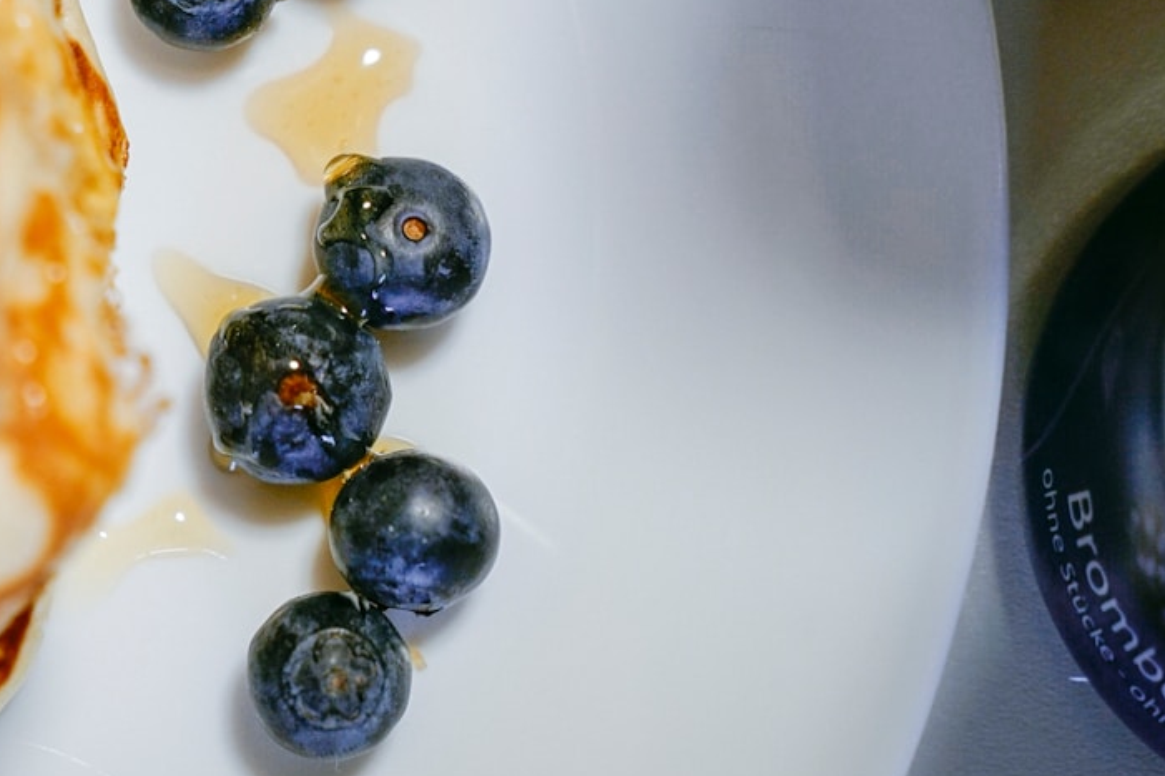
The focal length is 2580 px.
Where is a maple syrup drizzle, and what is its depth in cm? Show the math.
Pixel: (334, 95)
Edges: (280, 147), (401, 32)
Apparent size = sqrt((401 - 280)^2 + (147 - 32)^2) = 167 px
Real size ≈ 1.5 cm
Depth = focal length * real size / apparent size = 2580 * 1.5 / 167 = 23.2 cm
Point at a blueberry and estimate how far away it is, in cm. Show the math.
Pixel: (294, 389)
Edges: (251, 306), (338, 474)
Apparent size = sqrt((338 - 251)^2 + (474 - 306)^2) = 189 px
Real size ≈ 1.6 cm
Depth = focal length * real size / apparent size = 2580 * 1.6 / 189 = 21.8 cm
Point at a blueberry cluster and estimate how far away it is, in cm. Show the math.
Pixel: (331, 431)
Edges: (338, 753), (373, 160)
Apparent size = sqrt((373 - 338)^2 + (753 - 160)^2) = 594 px
Real size ≈ 4.9 cm
Depth = focal length * real size / apparent size = 2580 * 4.9 / 594 = 21.3 cm
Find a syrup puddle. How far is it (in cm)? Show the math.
Pixel: (140, 545)
Edges: (58, 582), (210, 517)
Apparent size = sqrt((210 - 58)^2 + (582 - 517)^2) = 165 px
Real size ≈ 1.4 cm
Depth = focal length * real size / apparent size = 2580 * 1.4 / 165 = 21.9 cm
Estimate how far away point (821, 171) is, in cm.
22.0
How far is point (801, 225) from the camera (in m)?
0.220
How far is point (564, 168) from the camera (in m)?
0.227
